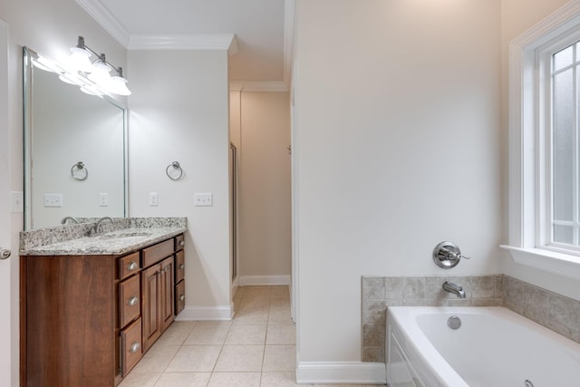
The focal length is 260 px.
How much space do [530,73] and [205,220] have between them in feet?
8.31

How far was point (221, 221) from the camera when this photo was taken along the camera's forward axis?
96.9 inches

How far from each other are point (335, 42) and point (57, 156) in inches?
77.1

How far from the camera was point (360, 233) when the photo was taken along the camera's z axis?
160 cm

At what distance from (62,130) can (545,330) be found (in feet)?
10.1

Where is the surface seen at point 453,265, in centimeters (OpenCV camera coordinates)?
(99, 43, 156)

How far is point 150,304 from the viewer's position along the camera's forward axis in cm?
186

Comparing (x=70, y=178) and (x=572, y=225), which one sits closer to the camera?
(x=572, y=225)

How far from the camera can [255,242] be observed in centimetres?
336

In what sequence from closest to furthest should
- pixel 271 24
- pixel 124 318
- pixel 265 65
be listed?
pixel 124 318 < pixel 271 24 < pixel 265 65

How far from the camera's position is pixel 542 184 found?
142 cm

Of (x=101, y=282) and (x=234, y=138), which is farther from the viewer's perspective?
(x=234, y=138)

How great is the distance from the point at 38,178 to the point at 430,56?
8.22 feet

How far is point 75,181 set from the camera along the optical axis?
1.90 metres

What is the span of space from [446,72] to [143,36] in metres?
2.53

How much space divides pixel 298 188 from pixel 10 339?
1.74 metres

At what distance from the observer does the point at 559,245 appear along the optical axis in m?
1.35

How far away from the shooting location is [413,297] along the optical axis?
158cm

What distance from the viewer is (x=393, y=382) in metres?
1.42

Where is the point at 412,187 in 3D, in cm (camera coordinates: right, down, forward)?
(75, -4, 159)

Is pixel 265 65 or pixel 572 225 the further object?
pixel 265 65

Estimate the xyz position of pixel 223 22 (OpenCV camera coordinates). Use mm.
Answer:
(-574, -1475, 2236)

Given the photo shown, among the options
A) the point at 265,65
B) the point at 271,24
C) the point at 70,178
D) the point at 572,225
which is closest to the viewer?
the point at 572,225
